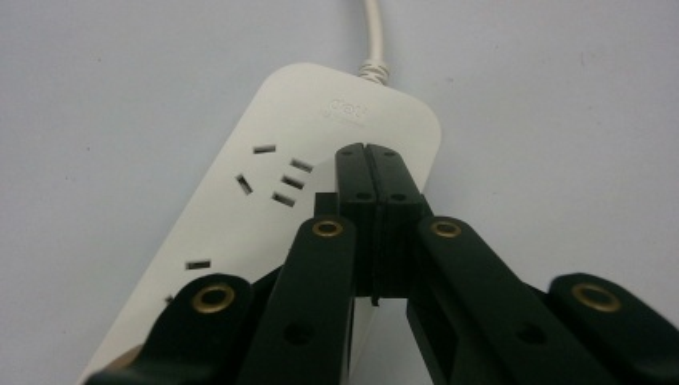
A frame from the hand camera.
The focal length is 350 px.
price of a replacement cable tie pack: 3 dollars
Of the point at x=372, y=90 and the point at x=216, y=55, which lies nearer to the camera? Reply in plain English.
The point at x=372, y=90.
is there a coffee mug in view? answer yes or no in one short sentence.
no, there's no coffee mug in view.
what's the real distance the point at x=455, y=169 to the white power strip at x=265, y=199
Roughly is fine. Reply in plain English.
Around 81 mm.
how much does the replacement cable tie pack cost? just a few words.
3 dollars
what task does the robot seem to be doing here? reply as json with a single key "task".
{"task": "reaching over a power strip, maybe to plug something in or move it"}
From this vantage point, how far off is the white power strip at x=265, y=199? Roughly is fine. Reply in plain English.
It's 112 mm away.
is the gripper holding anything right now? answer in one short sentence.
no, its fingers are closed together with nothing visible between them.
